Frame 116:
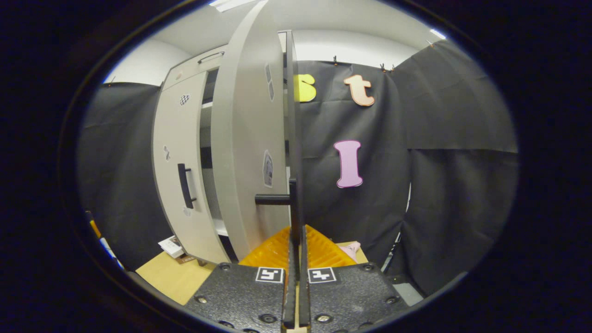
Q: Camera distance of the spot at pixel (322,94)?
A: about 82.7 cm
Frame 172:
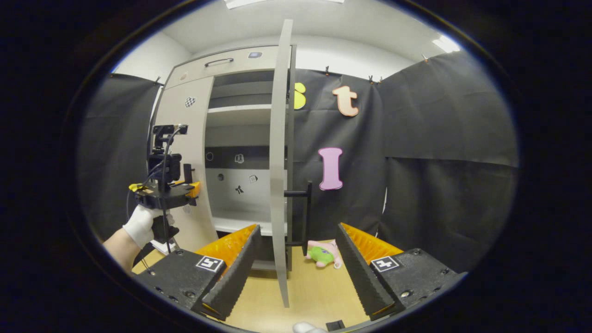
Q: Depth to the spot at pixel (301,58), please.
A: about 91.5 cm
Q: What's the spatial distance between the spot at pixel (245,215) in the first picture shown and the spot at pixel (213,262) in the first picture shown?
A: about 58.7 cm
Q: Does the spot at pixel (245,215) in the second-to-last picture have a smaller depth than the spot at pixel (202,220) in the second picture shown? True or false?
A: true
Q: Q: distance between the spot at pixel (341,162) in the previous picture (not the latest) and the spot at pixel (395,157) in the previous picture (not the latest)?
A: about 39.9 cm
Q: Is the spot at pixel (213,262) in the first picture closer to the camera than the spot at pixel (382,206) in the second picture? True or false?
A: true
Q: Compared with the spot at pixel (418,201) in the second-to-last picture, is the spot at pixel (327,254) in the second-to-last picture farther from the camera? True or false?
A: false
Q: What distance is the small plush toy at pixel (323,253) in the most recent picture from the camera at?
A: about 63.6 cm
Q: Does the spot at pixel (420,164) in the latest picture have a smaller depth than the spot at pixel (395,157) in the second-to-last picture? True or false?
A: true
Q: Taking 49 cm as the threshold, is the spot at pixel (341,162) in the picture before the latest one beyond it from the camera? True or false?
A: true
